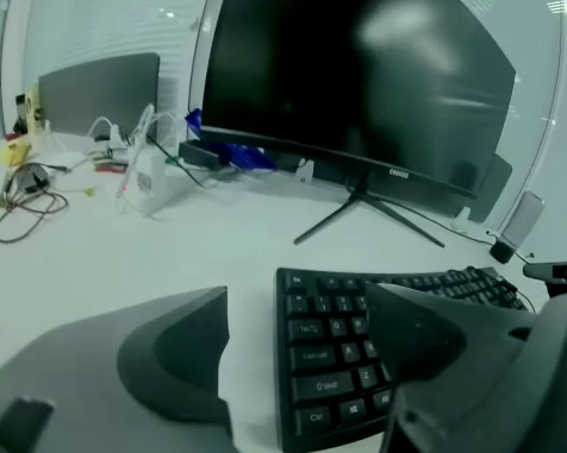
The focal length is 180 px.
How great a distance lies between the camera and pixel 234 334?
0.145 metres

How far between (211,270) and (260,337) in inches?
3.35

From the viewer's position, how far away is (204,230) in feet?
0.761

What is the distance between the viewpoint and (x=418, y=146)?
0.740ft

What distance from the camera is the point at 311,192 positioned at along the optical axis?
37.5 centimetres

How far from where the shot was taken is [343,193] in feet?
1.320

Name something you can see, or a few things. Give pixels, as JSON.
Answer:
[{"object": "keyboard", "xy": [332, 366]}]

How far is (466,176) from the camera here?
0.877 feet

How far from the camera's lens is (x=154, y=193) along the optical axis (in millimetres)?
213

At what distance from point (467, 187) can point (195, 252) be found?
1.764 ft

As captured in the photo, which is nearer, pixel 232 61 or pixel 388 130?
pixel 232 61

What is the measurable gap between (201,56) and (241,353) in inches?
21.61

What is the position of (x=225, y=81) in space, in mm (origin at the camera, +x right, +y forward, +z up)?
(-70, 162, 162)

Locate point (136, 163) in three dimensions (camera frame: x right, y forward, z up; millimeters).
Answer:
(-187, 186, 72)

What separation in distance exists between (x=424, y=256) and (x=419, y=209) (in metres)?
0.230

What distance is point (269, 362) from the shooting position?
13.3cm

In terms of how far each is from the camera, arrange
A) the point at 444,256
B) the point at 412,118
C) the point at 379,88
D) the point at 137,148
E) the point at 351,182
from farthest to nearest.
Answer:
the point at 351,182, the point at 444,256, the point at 412,118, the point at 379,88, the point at 137,148
